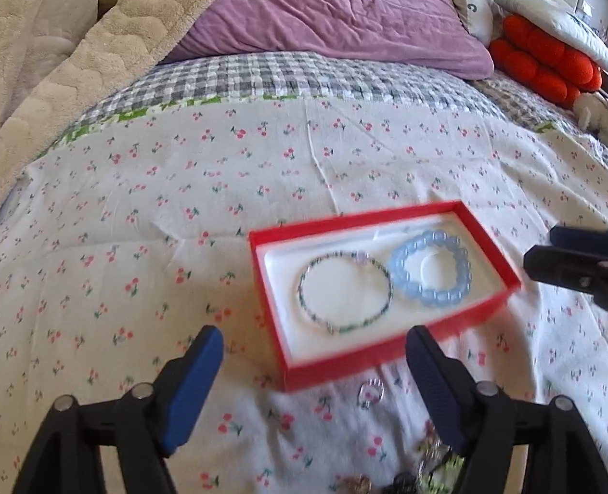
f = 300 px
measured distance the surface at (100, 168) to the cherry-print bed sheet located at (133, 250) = 6.0 in.
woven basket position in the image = Woven basket not found.
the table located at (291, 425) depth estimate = Not in the image.
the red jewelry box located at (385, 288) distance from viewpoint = 7.3 in.
